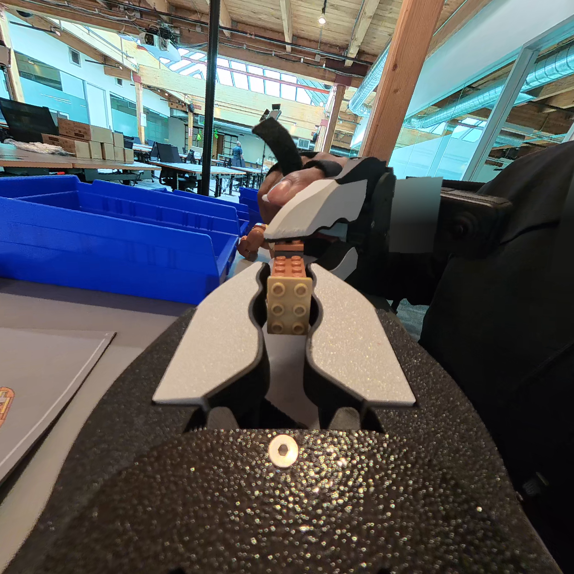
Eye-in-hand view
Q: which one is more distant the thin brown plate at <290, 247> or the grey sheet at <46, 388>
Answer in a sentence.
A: Between the grey sheet at <46, 388> and the thin brown plate at <290, 247>, the one that lies farther from the camera is the grey sheet.
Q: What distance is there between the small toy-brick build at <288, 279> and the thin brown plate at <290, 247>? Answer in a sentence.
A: The estimated distance from the thin brown plate at <290, 247> to the small toy-brick build at <288, 279> is 3 cm.
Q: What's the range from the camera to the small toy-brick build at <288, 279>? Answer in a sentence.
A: The camera is separated from the small toy-brick build at <288, 279> by 10 cm.
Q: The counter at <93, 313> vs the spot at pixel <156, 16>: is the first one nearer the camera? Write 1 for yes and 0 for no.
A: 1
